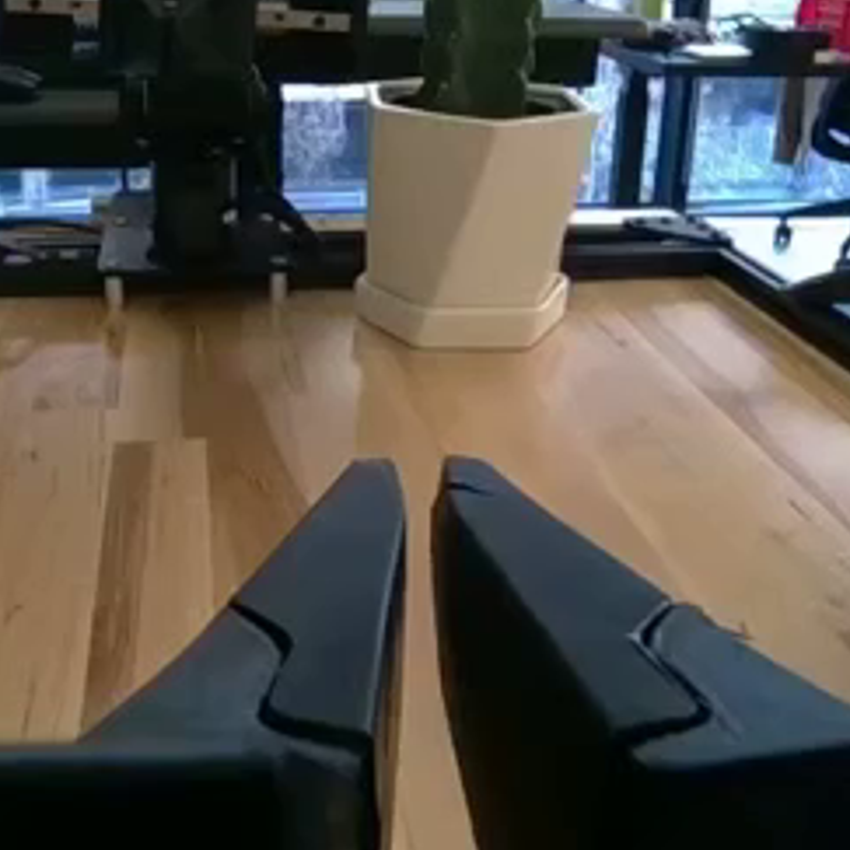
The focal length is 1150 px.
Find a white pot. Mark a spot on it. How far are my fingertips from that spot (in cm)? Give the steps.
Where the fingertips would meet: at (430, 510), depth ≈ 10.9 cm
White pot: at (473, 176), depth ≈ 62.0 cm
Forward = object depth - fingertip depth = 62.0 - 10.9 = 51.1 cm
Right of the fingertips ≈ 7.3 cm
Down from the fingertips ≈ -9.4 cm
Straight-line distance = √(forward² + right² + down²) = √(51.1² + 7.3² + (-9.4)²) = 52.5 cm
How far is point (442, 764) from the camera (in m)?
0.345
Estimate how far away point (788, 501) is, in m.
0.504
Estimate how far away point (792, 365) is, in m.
0.651
